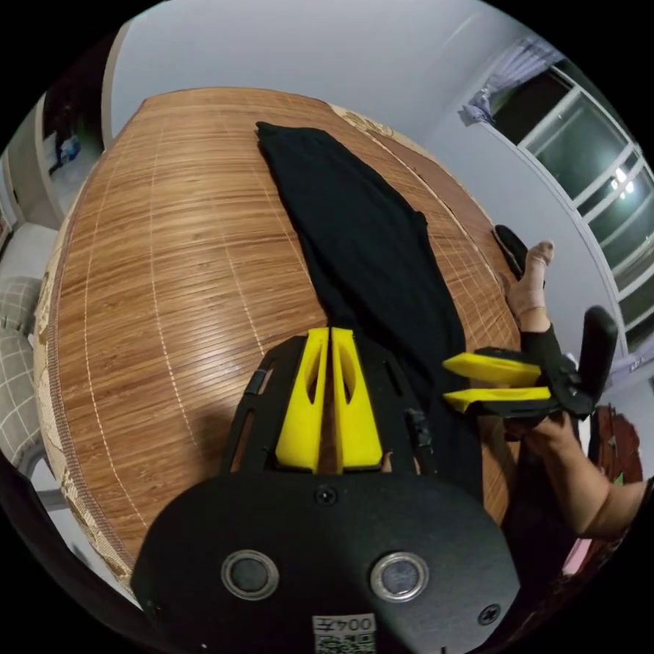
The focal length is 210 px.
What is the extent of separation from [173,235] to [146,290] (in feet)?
0.248

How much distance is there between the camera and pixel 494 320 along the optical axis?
426 millimetres

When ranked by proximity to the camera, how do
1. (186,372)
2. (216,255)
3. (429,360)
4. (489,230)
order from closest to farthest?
(186,372) < (216,255) < (429,360) < (489,230)

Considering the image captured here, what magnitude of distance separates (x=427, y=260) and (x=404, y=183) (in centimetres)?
35.9

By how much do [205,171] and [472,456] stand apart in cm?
61.4

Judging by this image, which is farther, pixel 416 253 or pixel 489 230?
pixel 489 230

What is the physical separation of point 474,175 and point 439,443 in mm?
1817

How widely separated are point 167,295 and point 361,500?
0.710ft

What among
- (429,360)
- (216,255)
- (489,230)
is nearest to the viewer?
(216,255)

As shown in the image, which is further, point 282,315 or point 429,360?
point 429,360

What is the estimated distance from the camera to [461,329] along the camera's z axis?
12.50 inches

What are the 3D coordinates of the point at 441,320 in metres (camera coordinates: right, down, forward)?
(0.185, -0.012, 0.306)

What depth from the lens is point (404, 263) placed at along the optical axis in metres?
0.312

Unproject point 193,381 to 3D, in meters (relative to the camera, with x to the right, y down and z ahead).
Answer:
(-0.111, 0.044, 0.148)

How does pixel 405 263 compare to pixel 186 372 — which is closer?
pixel 186 372

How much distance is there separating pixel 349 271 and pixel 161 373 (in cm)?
23.1

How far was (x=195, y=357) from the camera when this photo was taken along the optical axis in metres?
0.156

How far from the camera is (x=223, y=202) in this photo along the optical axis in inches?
9.14

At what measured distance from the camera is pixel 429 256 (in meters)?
0.351

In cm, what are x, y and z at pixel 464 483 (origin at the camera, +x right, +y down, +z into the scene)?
(20.4, 22.7, 21.0)

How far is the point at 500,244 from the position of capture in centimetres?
83.6

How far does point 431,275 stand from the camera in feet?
1.099

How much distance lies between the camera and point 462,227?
0.597m
